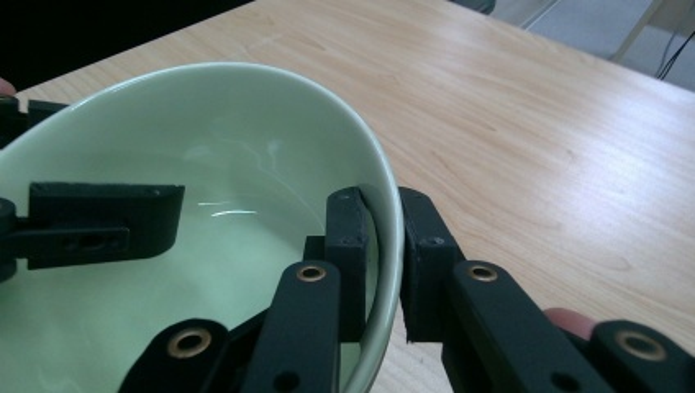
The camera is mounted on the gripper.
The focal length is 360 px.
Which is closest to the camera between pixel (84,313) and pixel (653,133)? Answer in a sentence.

Of the two, pixel (84,313) and pixel (653,133), the one nearest the camera is pixel (84,313).

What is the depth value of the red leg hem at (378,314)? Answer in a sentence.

I can't tell, because I don't see any red leg hem.

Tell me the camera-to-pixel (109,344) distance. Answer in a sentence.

Seen from the camera, pixel (109,344) lies at a depth of 11.4 centimeters.

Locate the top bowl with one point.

(204,164)

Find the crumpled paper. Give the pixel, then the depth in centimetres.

There isn't a crumpled paper in this view.

